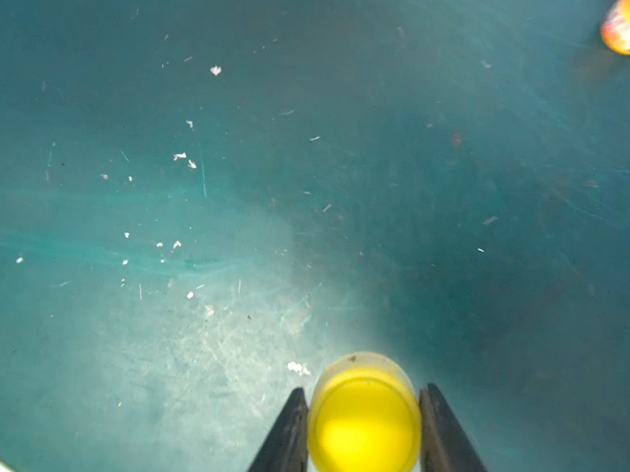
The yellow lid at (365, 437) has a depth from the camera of 0.086 m.
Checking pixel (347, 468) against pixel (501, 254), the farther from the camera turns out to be pixel (501, 254).
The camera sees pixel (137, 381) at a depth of 0.214 m.
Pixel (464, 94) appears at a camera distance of 0.199 m.
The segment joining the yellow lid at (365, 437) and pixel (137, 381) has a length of 0.179 m.
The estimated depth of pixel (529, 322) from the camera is 0.177 m.
